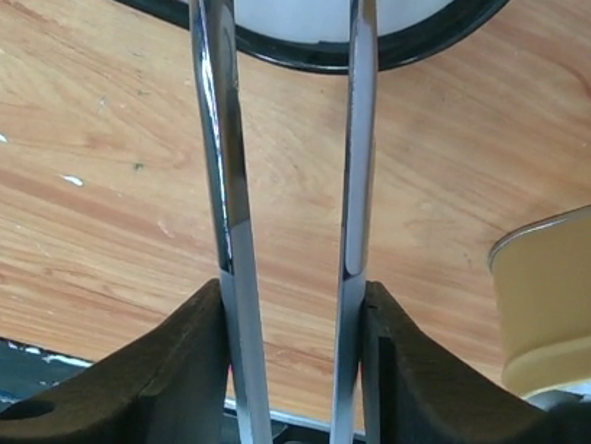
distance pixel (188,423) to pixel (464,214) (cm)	14.0
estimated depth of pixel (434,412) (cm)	7.0
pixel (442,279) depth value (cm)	24.1
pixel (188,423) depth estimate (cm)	9.6
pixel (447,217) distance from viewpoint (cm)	21.2
